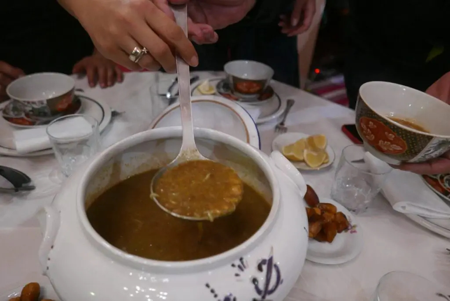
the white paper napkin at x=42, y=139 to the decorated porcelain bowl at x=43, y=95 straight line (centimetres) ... 19.4
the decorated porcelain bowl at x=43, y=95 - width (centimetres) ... 12.3
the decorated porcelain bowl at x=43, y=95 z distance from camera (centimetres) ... 101.6
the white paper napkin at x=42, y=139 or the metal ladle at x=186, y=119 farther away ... white paper napkin
